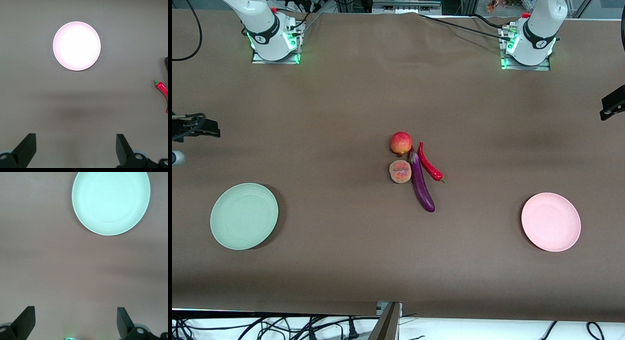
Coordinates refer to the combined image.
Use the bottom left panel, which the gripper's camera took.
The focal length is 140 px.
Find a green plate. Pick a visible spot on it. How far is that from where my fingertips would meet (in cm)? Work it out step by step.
Where the fingertips would meet: at (77, 310), depth: about 16.4 cm
Green plate: at (111, 202), depth: about 43.1 cm
Forward = object depth - fingertip depth = 43.1 - 16.4 = 26.7 cm
Right of the fingertips: about 8.8 cm
Down from the fingertips: about -23.5 cm
Distance = sqrt(forward^2 + right^2 + down^2) = sqrt(26.7^2 + 8.8^2 + (-23.5)^2) = 36.6 cm
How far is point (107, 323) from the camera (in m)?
0.607
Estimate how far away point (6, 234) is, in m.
0.494
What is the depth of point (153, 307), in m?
0.559
